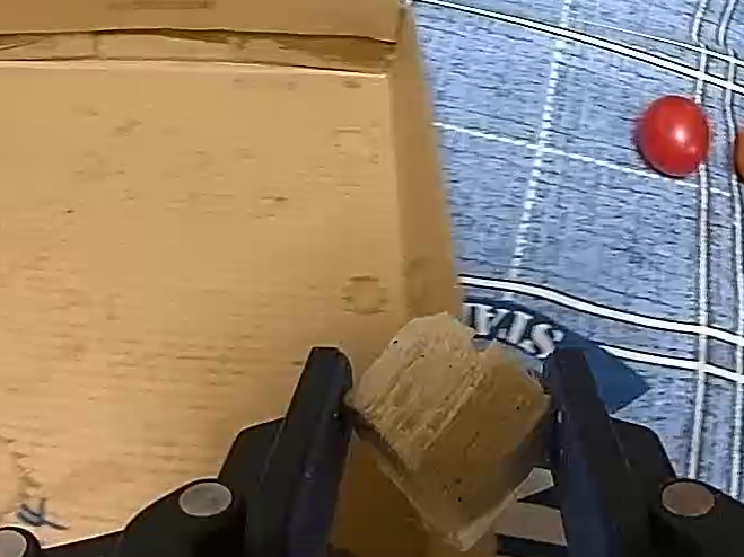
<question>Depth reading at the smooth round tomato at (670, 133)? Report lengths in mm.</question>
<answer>260 millimetres</answer>
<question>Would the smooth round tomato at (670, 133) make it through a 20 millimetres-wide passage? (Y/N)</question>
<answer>N</answer>
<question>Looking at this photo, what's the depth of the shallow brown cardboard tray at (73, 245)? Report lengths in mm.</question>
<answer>205 millimetres</answer>
